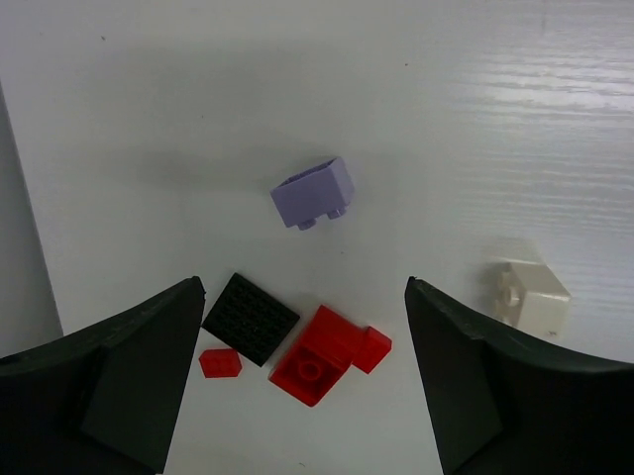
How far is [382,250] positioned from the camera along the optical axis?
0.212 meters

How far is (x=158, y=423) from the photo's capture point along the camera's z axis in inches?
4.21

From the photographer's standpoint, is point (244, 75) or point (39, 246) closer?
point (244, 75)

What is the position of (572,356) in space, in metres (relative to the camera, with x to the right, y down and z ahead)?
(0.048, 0.022, 0.073)

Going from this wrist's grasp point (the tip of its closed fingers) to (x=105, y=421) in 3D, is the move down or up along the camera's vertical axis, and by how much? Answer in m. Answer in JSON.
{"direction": "down", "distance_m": 0.020}

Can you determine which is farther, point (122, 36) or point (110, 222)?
point (110, 222)

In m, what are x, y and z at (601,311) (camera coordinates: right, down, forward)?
(0.145, 0.038, 0.198)

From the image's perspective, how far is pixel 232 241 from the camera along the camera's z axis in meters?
0.229

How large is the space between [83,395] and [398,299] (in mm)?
171

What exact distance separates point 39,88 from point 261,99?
134 mm

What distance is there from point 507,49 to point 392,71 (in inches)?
1.96

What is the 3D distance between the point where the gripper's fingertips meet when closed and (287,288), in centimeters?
8.5

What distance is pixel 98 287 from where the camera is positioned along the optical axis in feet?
0.861

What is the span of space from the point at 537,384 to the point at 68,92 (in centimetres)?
25.9

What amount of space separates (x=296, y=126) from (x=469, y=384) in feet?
0.493

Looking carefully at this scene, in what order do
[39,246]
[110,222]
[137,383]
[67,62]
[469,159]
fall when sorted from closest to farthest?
[137,383], [469,159], [67,62], [110,222], [39,246]

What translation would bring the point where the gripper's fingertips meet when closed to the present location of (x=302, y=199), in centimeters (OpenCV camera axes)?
(-0.2, -3.6, 3.0)

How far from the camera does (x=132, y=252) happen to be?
0.808ft

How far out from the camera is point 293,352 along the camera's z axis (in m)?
0.220

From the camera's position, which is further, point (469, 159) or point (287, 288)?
point (287, 288)

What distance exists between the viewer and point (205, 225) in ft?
0.750

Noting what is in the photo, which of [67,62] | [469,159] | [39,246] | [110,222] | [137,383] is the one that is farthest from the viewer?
[39,246]

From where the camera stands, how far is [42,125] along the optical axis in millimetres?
228

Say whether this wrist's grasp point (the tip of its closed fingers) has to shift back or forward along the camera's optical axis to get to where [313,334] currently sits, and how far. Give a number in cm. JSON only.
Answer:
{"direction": "forward", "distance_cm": 6.5}

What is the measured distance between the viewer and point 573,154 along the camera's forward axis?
17.7cm

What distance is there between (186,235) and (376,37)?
151 mm

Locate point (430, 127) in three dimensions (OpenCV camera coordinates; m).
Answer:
(0.052, -0.053, 0.185)
